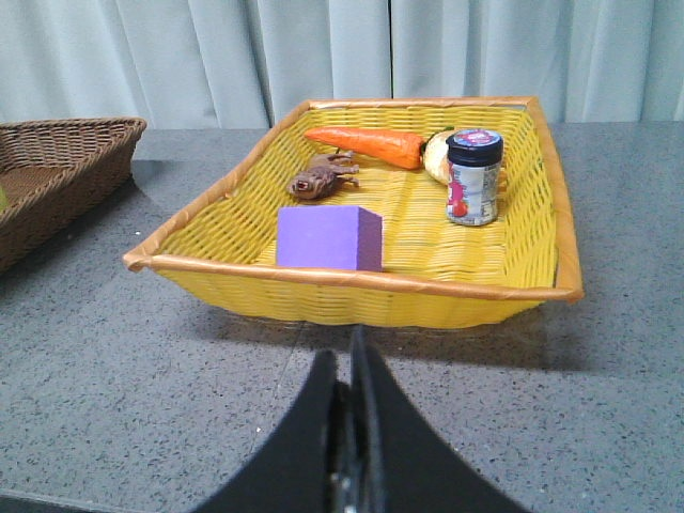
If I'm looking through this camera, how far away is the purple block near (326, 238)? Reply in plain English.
0.347 meters or so.

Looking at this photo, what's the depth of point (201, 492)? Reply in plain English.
Close to 0.285 meters.

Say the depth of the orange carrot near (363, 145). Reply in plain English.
Estimated at 0.604 meters.

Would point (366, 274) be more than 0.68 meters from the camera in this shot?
No.

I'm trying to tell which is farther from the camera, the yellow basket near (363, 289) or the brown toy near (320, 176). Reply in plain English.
The brown toy, it's more distant.

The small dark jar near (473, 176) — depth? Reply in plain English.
The small dark jar near (473, 176) sits about 0.463 meters away.

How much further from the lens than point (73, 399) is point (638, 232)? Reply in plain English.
The gap is 0.122 meters.

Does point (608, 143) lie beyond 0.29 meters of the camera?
Yes.

